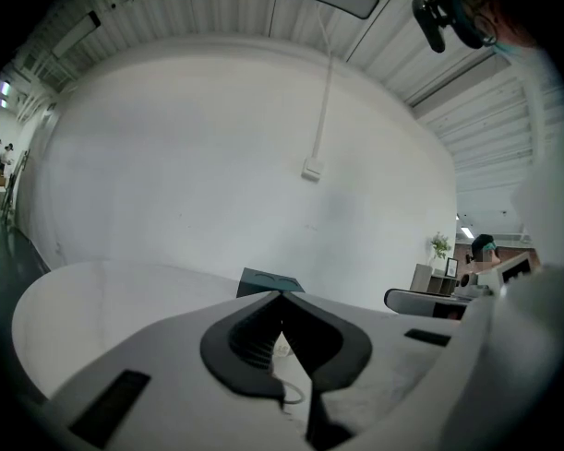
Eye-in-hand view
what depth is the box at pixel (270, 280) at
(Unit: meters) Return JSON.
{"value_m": 0.51}

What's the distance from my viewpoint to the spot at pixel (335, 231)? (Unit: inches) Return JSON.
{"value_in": 26}

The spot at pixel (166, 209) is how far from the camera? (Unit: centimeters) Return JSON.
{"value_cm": 51}

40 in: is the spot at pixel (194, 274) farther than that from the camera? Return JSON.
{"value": false}

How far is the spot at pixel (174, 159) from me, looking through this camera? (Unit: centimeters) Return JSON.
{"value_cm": 52}

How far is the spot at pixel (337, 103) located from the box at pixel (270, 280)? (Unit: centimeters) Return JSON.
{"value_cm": 109}

